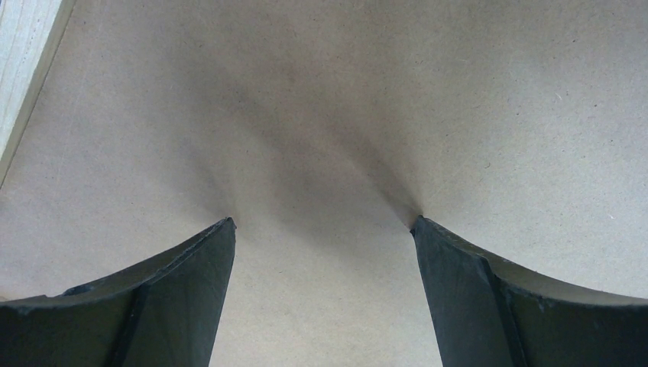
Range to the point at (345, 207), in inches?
Estimated at 5.8 in.
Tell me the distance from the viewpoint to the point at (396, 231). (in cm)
It's roughly 15.3 cm from the lens.
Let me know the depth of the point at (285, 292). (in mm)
It's roughly 177 mm from the lens.
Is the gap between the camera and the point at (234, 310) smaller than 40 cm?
yes
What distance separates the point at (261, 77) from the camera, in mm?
About 121 mm.
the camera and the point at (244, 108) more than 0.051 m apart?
yes
